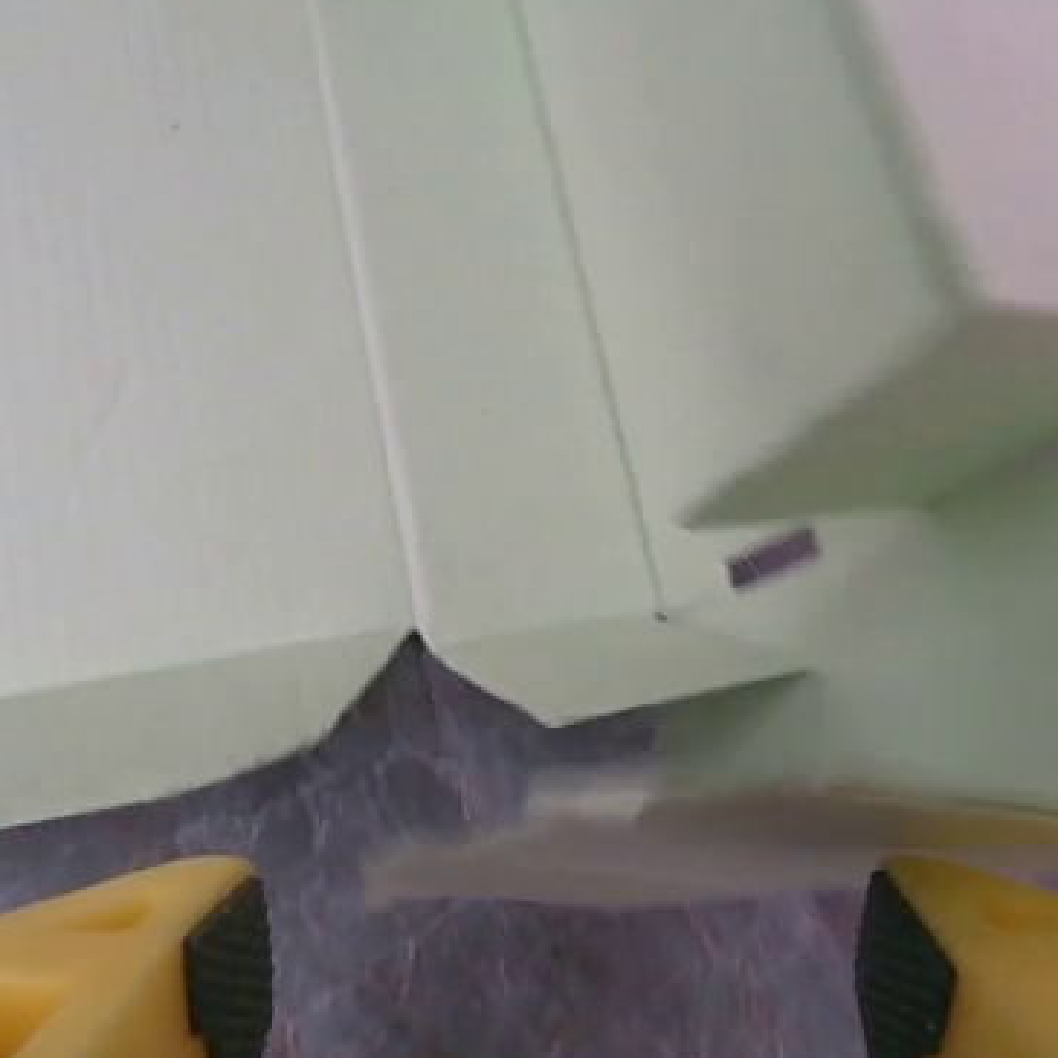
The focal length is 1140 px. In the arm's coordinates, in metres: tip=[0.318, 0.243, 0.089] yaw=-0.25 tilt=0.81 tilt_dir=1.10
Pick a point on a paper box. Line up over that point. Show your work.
Paper box: at (198, 276)
Where the gripper would land: (449, 899)
Offset right in the image ≈ -0.044 m
Offset up in the image ≈ 0.092 m
Image right, in the arm's axes = (cos(yaw), sin(yaw)) = (cos(-0.25), sin(-0.25)) = (0.969, -0.247)
Image up, in the arm's axes = (-sin(yaw), cos(yaw)) = (0.247, 0.969)
Move = offset right × image right + offset up × image up = -0.044 × (0.969, -0.247) + 0.092 × (0.247, 0.969) = (-0.020, 0.100) m
Target = tip + move = (0.318, 0.243) + (-0.020, 0.100) = (0.298, 0.343) m
Length of the move = √((-0.020)² + 0.100²) = 0.102 m
Lined up before the move (within 0.02 m)? 0.102 ≥ 0.02, so no
